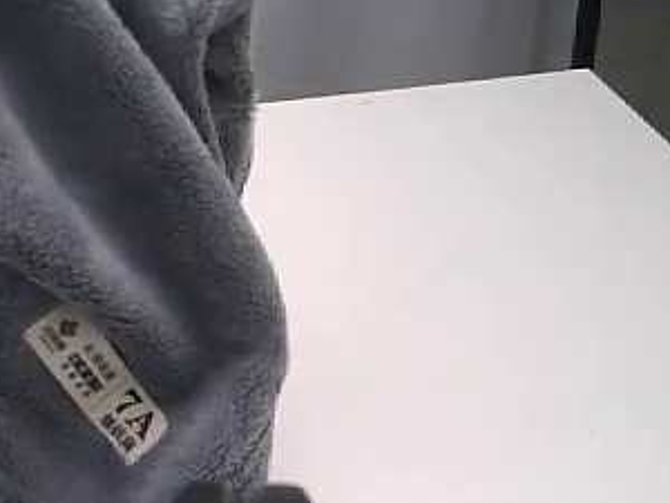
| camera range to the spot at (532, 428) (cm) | 40.2 |
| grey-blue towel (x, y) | (23, 179) |
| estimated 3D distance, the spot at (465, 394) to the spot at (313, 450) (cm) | 6.6 |
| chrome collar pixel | Not in view |
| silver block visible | No |
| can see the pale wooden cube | No |
